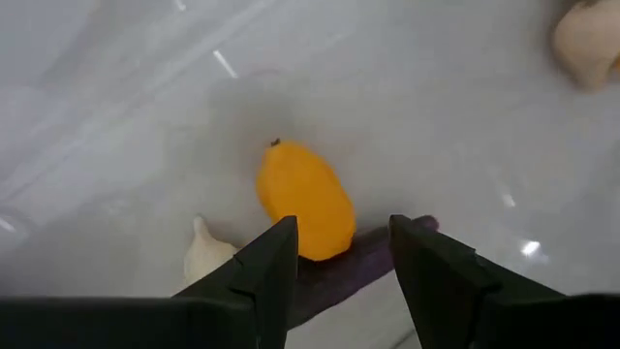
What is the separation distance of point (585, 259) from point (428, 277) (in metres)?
0.323

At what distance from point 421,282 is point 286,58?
0.514ft

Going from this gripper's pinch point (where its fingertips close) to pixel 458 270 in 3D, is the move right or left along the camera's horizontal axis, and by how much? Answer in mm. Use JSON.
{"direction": "right", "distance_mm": 21}

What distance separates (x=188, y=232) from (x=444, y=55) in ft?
0.687

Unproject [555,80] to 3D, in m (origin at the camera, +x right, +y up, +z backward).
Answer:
(0.189, 0.075, -0.241)

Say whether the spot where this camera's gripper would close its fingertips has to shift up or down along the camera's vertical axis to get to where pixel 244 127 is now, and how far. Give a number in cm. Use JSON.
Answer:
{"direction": "up", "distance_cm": 5.1}

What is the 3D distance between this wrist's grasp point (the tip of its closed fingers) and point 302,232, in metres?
0.069

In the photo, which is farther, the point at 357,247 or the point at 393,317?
the point at 393,317

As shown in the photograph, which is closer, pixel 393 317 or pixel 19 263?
pixel 19 263

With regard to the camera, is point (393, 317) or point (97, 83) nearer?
point (97, 83)

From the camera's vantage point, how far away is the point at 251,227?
213 millimetres

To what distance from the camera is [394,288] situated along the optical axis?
25.2 cm

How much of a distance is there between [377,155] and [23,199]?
217mm

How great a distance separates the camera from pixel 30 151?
0.567 ft

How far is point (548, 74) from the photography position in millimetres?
238

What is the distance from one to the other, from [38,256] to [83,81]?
108 millimetres

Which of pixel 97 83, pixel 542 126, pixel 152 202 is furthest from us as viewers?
pixel 542 126

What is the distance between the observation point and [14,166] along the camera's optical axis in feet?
0.567

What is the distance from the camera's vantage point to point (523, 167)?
0.253m

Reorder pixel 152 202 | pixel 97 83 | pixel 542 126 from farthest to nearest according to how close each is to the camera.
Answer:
pixel 542 126 → pixel 152 202 → pixel 97 83

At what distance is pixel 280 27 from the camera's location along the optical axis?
0.615ft

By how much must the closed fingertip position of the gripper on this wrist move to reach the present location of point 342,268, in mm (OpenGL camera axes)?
(9, -39, -92)

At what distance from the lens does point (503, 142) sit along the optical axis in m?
0.243

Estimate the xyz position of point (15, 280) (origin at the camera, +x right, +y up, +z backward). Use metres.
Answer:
(-0.178, -0.062, -0.187)

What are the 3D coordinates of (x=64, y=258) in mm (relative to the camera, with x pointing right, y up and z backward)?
(-152, -49, -190)

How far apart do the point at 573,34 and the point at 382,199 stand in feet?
0.553

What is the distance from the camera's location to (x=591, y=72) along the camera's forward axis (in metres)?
0.229
